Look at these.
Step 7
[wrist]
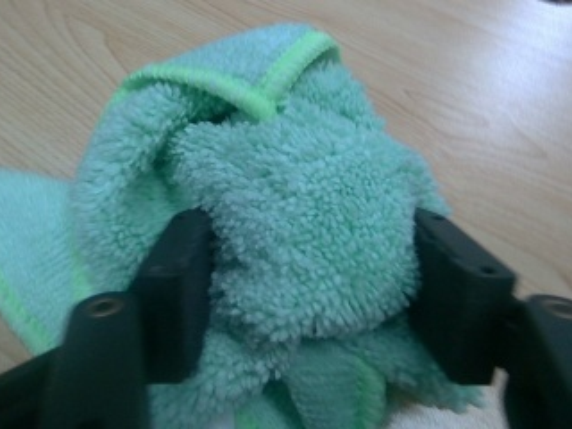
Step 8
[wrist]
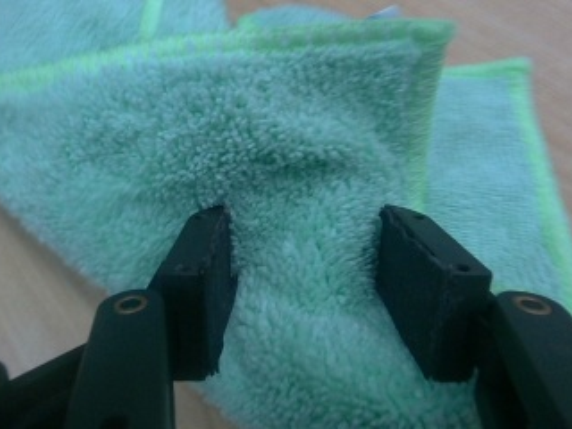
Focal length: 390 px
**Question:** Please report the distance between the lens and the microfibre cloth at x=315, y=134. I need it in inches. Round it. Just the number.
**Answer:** 4

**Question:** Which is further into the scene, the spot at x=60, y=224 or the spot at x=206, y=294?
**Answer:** spot at x=60, y=224

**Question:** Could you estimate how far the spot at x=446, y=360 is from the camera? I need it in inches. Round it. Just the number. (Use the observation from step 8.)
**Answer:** 3

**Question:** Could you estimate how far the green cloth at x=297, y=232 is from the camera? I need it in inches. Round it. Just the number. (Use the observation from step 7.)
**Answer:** 3

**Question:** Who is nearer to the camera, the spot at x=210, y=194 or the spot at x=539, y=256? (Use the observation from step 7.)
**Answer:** spot at x=210, y=194

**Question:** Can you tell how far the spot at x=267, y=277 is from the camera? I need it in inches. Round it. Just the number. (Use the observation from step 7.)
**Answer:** 3

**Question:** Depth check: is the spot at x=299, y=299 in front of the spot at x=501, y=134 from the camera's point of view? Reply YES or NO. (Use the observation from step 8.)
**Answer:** YES

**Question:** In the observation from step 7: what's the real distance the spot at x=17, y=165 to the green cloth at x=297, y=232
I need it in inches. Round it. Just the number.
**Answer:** 4

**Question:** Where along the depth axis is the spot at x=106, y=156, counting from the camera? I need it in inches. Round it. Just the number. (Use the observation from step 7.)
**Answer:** 4

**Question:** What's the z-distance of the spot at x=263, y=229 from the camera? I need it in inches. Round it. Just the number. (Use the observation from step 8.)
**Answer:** 4

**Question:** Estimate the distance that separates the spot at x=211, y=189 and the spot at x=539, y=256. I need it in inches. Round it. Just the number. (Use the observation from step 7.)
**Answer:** 5

